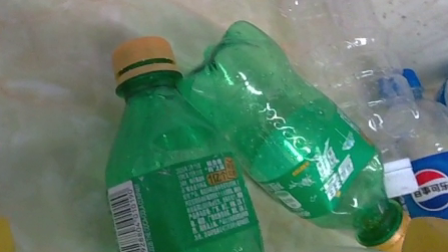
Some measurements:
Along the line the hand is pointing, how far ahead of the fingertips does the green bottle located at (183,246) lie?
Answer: approx. 2.6 cm
